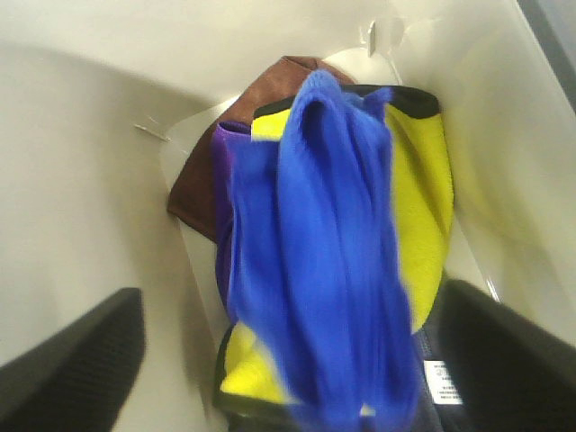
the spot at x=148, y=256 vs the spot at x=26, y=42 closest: the spot at x=26, y=42
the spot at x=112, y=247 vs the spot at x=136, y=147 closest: the spot at x=112, y=247
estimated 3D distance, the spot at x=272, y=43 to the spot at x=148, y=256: 19.4 cm
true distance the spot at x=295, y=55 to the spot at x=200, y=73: 8.1 cm
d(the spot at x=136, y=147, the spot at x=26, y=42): 11.8 cm
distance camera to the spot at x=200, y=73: 36.7 cm
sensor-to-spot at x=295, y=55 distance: 37.8 cm
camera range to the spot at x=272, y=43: 35.7 cm
